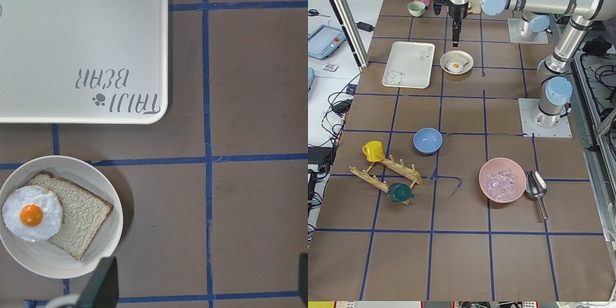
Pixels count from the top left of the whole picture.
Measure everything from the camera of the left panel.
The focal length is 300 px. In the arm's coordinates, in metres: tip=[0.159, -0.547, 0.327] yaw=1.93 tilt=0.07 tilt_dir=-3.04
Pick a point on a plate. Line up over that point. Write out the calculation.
Plate: at (42, 263)
Where the gripper would land: (188, 180)
Gap right in the picture ≈ -0.242 m
Gap up in the picture ≈ -0.129 m
Picture right, in the arm's axes = (cos(yaw), sin(yaw)) = (cos(1.93), sin(1.93)) = (-0.352, 0.936)
Picture up, in the arm's axes = (-sin(yaw), cos(yaw)) = (-0.936, -0.352)
Move = gap right × picture right + gap up × picture up = -0.242 × (-0.352, 0.936) + (-0.129) × (-0.936, -0.352) = (0.206, -0.181) m
Target = tip + move = (0.159, -0.547) + (0.206, -0.181) = (0.365, -0.728) m
Length of the move = √(0.206² + (-0.181)²) = 0.274 m
Lined up before the move (within 0.02 m)? 0.274 ≥ 0.02, so no
